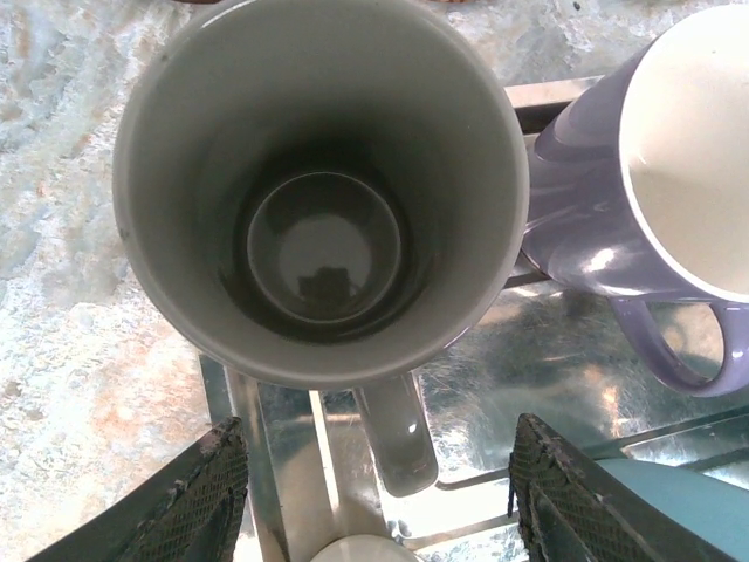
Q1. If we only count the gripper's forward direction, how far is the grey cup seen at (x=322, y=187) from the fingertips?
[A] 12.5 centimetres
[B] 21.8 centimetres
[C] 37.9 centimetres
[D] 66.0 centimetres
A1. A

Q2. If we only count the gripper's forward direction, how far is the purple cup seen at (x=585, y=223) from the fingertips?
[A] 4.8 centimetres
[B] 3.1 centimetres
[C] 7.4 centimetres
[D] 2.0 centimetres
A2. C

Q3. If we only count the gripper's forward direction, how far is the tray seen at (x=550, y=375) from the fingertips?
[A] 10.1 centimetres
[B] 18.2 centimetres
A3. A

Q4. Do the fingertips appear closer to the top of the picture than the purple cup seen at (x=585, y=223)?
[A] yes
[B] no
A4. B

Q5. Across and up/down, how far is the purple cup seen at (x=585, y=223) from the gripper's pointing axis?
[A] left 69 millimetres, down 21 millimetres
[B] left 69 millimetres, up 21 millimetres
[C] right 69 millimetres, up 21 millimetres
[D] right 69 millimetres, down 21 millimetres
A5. C

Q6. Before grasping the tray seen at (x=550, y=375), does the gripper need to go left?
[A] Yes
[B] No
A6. B

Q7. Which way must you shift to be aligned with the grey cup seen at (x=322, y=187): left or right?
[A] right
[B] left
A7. B

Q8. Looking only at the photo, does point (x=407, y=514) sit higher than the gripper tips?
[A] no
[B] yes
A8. A

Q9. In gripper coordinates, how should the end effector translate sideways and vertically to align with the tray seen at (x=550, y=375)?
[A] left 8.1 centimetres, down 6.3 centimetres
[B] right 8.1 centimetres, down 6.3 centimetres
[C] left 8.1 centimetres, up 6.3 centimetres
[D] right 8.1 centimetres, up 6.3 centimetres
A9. B

